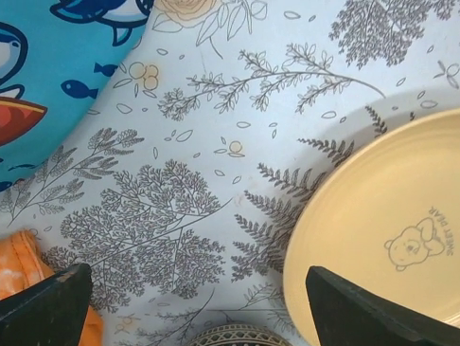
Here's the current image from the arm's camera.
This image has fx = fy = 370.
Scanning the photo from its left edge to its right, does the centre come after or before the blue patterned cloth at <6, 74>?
after
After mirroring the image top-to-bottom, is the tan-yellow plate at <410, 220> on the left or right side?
right
